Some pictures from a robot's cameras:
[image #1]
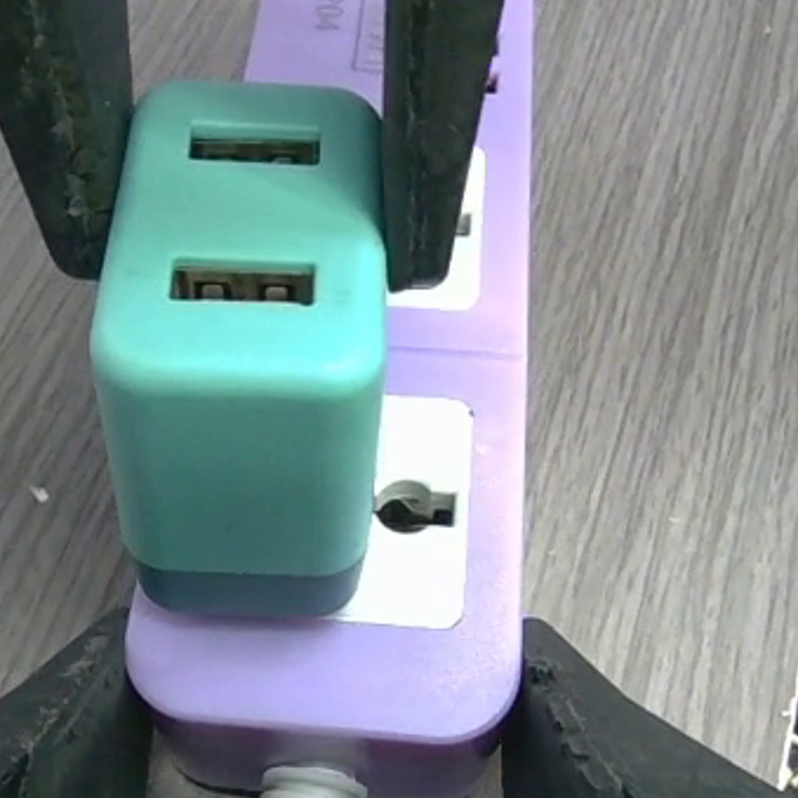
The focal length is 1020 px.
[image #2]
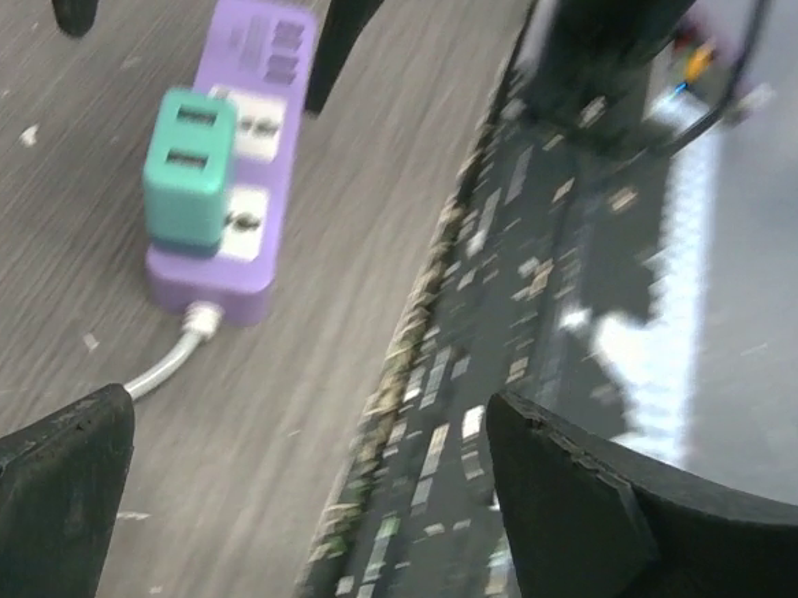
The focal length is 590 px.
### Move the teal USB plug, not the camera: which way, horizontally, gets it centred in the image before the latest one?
right

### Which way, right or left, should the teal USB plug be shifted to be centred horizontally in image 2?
right

